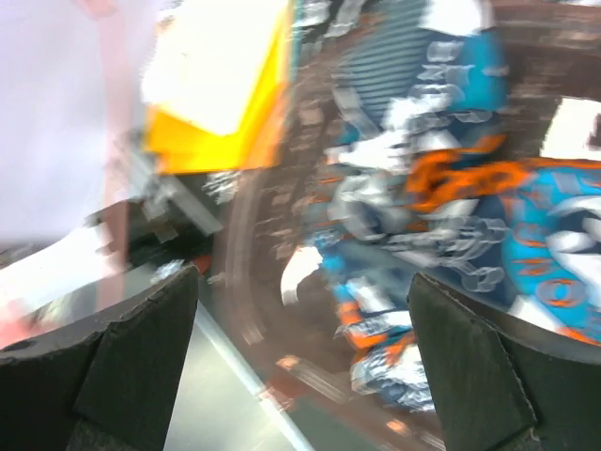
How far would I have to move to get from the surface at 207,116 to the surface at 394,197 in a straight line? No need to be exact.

36 centimetres

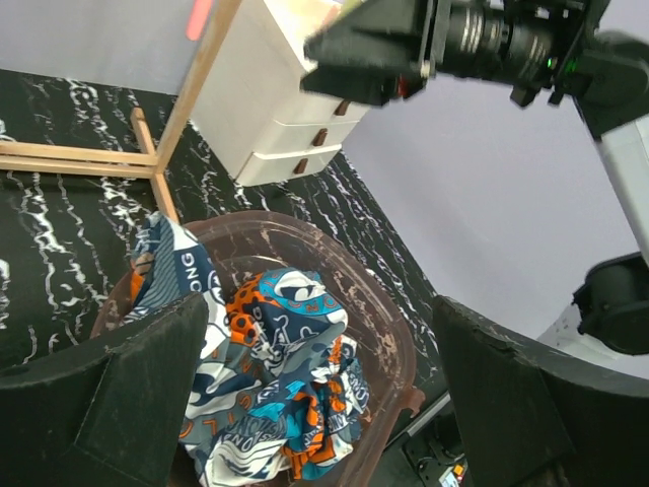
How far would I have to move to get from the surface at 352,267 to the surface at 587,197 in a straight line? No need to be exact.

50 centimetres

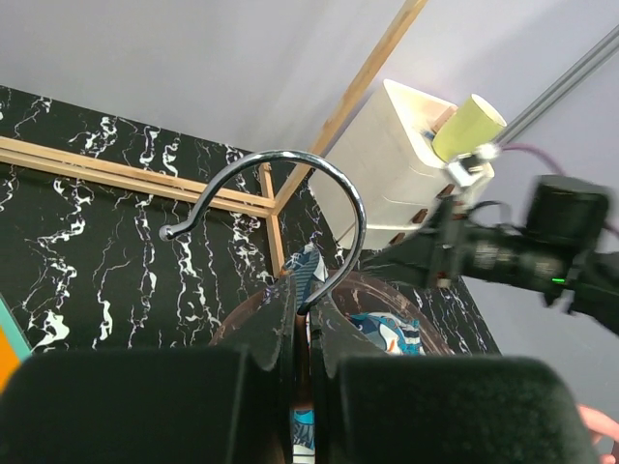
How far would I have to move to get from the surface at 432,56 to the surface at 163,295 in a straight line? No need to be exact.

66 centimetres

